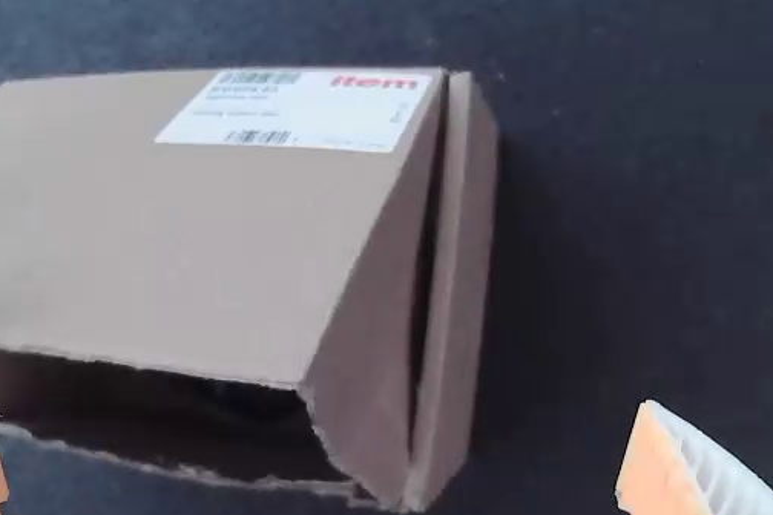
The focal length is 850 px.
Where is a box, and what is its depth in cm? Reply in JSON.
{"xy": [210, 276], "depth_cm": 19.3}
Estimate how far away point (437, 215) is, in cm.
23.7
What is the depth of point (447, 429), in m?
0.263
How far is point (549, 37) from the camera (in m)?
0.313
